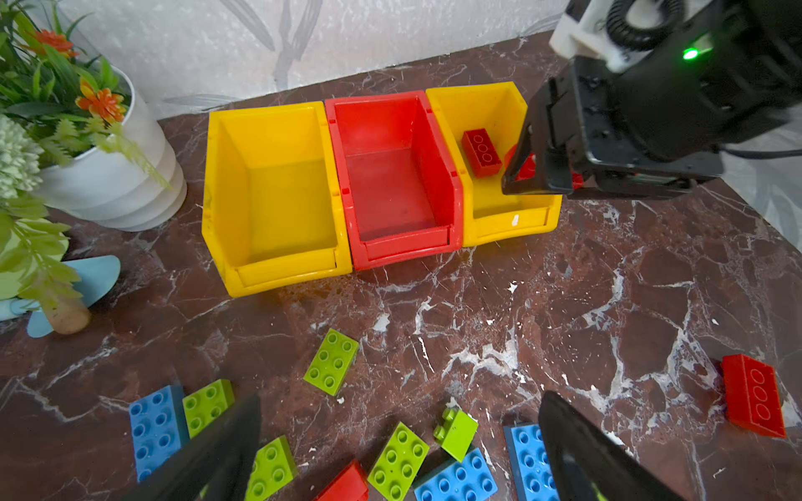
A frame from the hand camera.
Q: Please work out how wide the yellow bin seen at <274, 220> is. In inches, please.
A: About 4.8 inches, judging by the image.
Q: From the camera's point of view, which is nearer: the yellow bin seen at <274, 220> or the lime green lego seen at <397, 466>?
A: The lime green lego is closer.
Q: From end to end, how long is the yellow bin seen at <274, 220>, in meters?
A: Approximately 0.183 meters.
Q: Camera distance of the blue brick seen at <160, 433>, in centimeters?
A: Approximately 23.0 centimeters.
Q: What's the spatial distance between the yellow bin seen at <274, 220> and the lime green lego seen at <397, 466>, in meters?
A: I get 0.271 meters.
